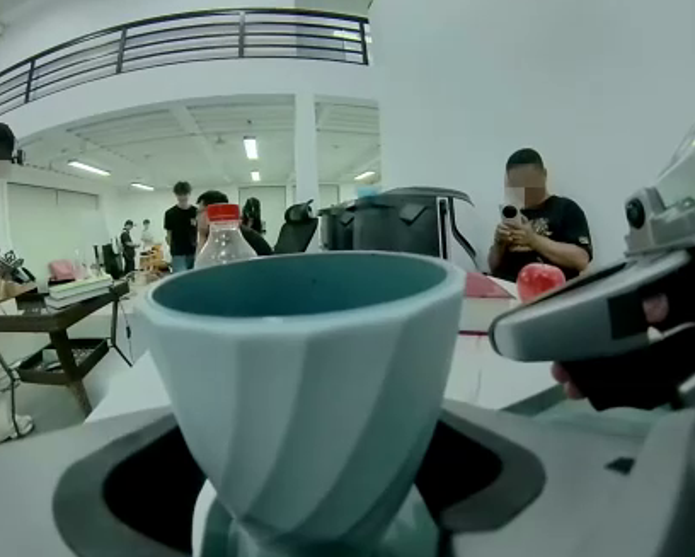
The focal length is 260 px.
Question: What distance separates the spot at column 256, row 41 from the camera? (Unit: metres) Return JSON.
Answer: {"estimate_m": 2.27}

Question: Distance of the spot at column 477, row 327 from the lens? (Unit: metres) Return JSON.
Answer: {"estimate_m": 0.32}

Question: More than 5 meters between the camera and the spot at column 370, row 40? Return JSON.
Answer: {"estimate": false}

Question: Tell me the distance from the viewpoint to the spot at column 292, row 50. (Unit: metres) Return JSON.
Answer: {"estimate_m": 2.42}

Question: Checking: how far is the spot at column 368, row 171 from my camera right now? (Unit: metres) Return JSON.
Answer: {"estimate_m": 5.12}

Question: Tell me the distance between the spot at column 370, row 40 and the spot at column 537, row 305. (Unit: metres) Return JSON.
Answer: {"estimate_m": 3.92}

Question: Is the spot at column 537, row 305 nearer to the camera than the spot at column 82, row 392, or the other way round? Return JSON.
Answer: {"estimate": "spot at column 537, row 305"}

